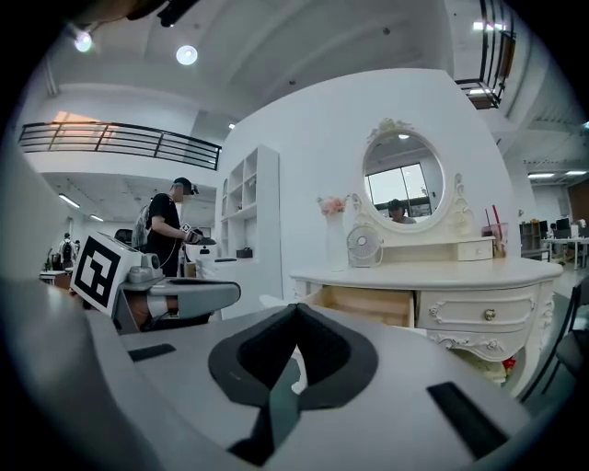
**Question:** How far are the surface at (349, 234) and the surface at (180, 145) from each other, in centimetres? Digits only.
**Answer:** 411.8

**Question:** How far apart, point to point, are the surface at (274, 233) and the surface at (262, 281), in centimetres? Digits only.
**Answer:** 45.0

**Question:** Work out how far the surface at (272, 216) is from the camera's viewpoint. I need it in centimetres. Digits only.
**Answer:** 127.3

